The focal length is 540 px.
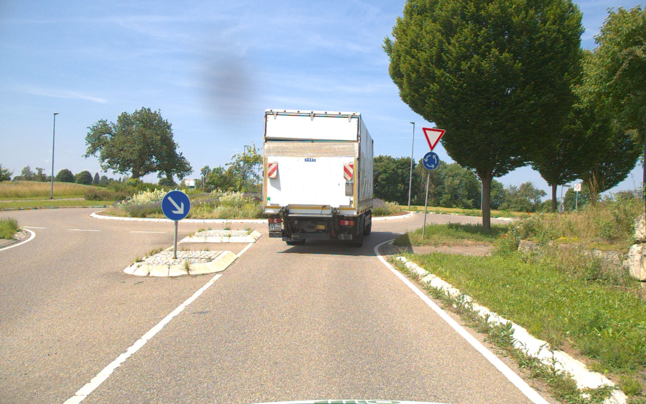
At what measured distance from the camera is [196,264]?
1064cm

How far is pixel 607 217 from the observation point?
34.3ft

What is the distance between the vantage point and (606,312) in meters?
6.02

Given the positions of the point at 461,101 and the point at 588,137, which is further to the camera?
the point at 588,137

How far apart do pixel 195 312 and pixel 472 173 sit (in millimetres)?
15928

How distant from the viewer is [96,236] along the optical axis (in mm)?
19051

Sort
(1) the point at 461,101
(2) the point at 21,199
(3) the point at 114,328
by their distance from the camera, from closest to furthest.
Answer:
(3) the point at 114,328, (1) the point at 461,101, (2) the point at 21,199

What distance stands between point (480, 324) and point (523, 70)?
43.3 ft

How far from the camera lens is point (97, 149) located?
7514cm

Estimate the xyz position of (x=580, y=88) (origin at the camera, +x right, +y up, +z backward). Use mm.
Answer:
(5389, 2248, -11585)

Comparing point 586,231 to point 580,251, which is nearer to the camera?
point 580,251

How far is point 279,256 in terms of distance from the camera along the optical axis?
13764 mm

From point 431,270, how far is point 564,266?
238cm

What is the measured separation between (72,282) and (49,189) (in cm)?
5770

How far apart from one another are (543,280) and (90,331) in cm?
666

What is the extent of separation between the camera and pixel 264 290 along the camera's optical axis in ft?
28.8

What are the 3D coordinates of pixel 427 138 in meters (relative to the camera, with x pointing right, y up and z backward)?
(3.39, 1.95, -18.49)

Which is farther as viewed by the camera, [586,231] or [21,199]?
[21,199]

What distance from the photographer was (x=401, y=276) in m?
10.5

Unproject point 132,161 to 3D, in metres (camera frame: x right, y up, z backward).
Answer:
(-28.06, 5.12, -77.74)

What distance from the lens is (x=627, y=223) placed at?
9.48 metres

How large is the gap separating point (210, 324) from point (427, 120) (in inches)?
595

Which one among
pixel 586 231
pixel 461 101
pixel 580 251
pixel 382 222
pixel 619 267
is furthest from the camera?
pixel 382 222
